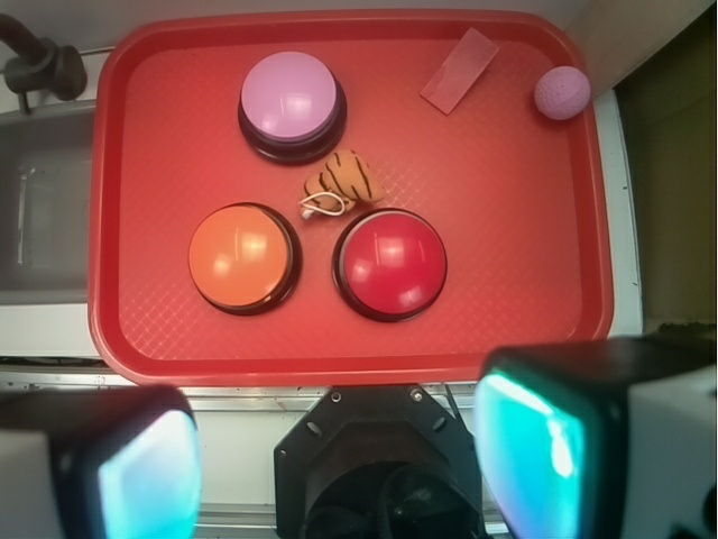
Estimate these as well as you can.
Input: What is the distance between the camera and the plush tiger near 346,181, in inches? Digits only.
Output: 10.1
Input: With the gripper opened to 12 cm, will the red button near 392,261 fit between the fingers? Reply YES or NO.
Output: YES
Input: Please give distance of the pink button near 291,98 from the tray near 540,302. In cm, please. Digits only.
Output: 25.3
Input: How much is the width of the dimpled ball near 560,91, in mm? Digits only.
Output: 43
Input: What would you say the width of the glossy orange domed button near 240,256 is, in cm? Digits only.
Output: 7.9
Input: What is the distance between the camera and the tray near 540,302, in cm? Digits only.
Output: 29.7
